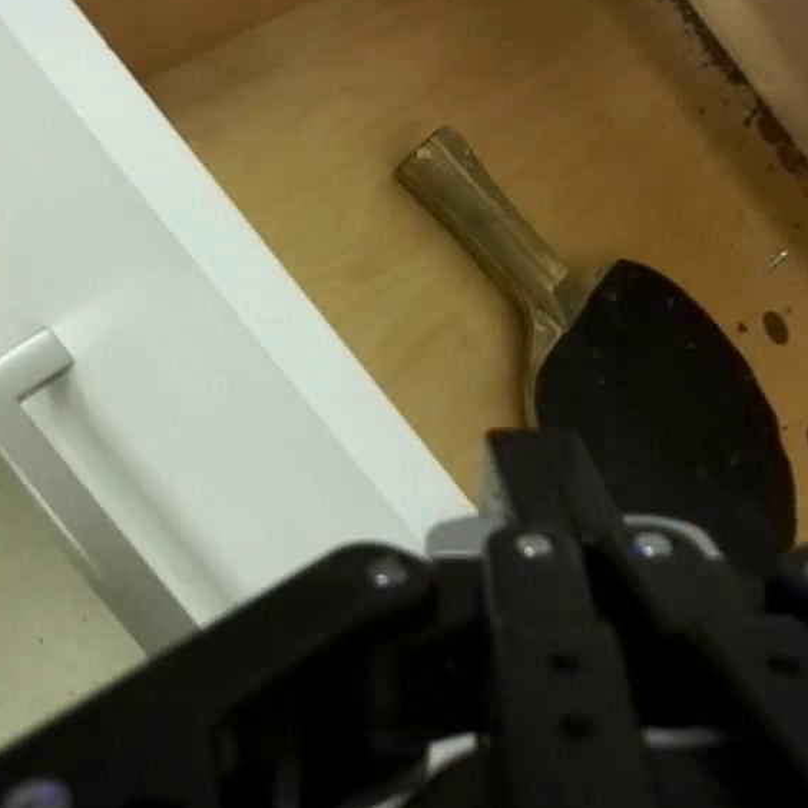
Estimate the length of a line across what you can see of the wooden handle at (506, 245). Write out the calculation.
Real size ≈ 10.0 cm
Edge pixels: (419, 146), (572, 320)
Size in the image = √((572 - 419)² + (320 - 146)²) = 232 px
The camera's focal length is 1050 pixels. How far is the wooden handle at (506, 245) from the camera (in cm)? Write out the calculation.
Depth = focal length × real size / size in the image = 1050 × 10.0 / 232 = 45.3 cm
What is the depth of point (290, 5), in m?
0.444
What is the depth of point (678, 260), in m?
0.542
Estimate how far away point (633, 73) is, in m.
0.583
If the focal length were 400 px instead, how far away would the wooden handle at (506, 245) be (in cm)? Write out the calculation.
Depth = focal length × real size / size in the image = 400 × 10.0 / 232 = 17.2 cm
